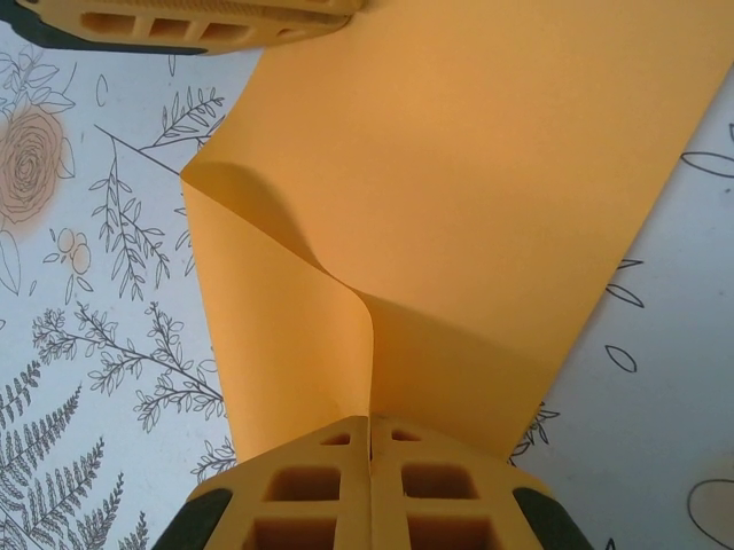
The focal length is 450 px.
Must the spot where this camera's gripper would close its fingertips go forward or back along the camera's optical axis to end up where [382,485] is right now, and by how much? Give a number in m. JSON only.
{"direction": "back", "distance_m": 0.029}

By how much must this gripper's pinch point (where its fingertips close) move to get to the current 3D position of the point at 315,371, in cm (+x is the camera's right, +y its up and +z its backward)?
(-1.2, 1.2, -1.0)

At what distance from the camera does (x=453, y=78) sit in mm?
93

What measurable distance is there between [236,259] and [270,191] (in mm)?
19

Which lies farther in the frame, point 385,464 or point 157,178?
point 157,178

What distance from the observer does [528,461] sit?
84 mm

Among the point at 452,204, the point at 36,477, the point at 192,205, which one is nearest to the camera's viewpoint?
the point at 452,204

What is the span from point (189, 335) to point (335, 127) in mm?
67

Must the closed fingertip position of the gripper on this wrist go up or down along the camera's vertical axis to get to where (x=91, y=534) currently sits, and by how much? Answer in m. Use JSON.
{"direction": "down", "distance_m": 0.042}

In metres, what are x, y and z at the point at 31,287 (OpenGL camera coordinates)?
(-0.114, -0.004, -0.152)

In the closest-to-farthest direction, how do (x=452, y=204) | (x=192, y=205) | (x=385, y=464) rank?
(x=385, y=464)
(x=452, y=204)
(x=192, y=205)

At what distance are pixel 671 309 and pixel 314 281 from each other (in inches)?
2.77

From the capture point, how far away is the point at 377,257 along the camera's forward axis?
0.098m

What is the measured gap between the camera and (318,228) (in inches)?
4.15

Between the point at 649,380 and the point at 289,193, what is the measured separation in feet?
0.276

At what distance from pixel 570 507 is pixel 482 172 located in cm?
6.4

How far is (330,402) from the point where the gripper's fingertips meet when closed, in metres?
0.013

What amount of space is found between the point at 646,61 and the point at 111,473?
0.537ft

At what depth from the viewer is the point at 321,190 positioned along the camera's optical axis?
105 millimetres

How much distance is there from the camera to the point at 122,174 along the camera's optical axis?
0.138 metres

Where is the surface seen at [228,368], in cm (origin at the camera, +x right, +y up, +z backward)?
(-3.5, -2.3, -11.2)

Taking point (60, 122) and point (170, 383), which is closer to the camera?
point (170, 383)

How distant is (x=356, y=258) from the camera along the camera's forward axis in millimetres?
100

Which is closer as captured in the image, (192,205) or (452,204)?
(452,204)

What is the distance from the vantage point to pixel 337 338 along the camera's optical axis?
10.1 cm

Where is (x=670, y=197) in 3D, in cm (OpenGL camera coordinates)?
(5.3, 1.3, -7.8)

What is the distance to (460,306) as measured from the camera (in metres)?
0.090
